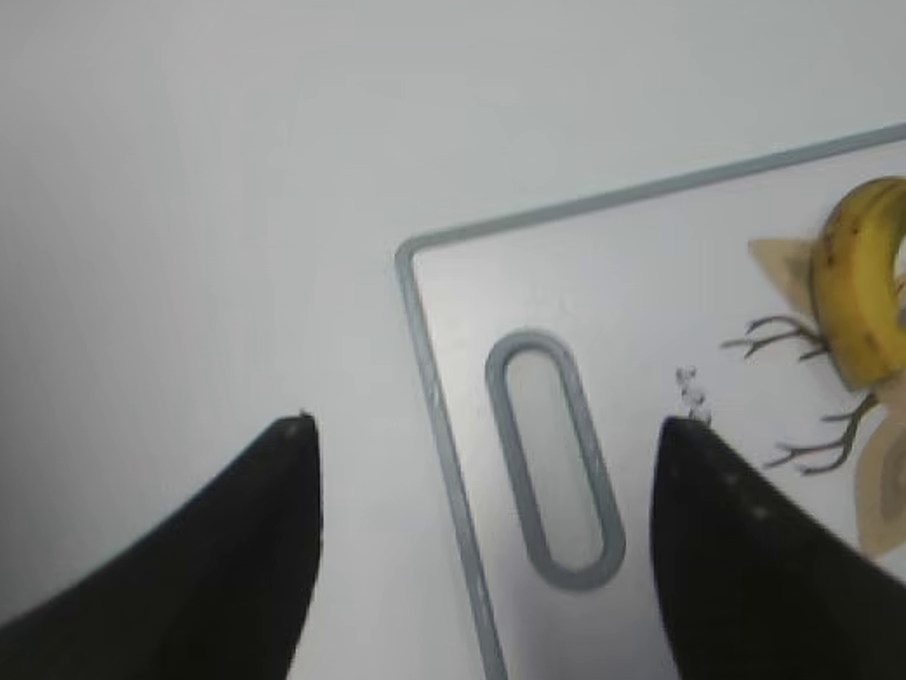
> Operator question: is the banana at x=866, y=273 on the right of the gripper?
yes
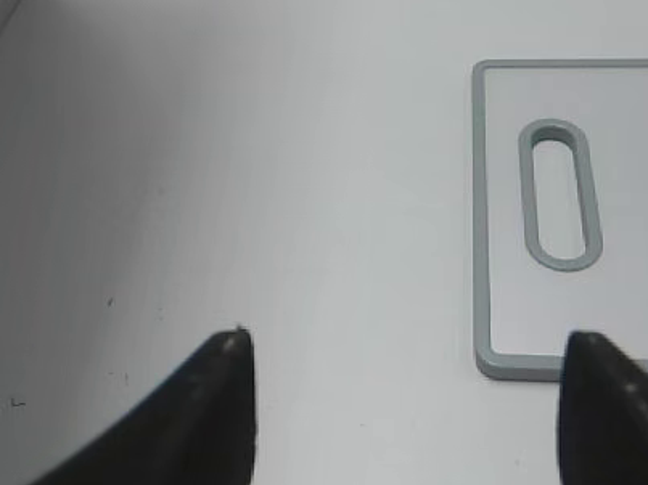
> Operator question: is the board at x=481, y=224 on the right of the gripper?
yes
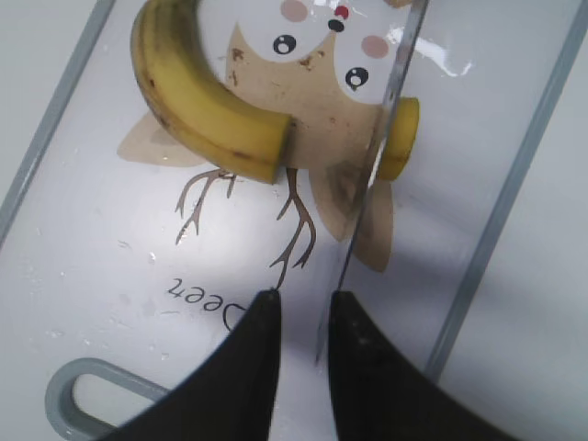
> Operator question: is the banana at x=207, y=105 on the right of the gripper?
no
